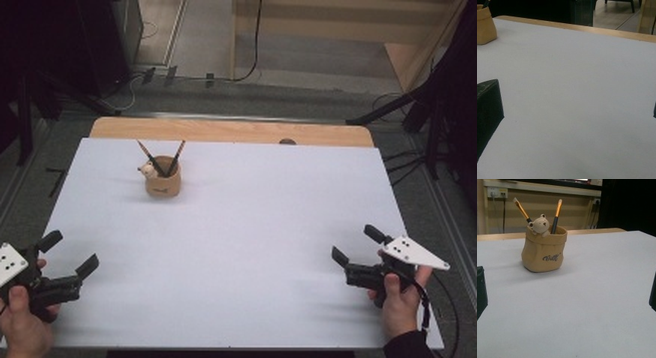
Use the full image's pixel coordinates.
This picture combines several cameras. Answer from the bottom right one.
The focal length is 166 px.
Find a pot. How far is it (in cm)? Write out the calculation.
Position in the image: (543, 249)
Endpoints: (523, 248), (563, 248)
Size in the image = 563 − 523 = 40 px
Actual size ≈ 7.8 cm
Depth = focal length × actual size ÷ size in the image = 166 × 7.8 ÷ 40 = 32.4 cm
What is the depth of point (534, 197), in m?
1.615
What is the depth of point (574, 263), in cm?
37.9
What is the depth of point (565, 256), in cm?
40.5
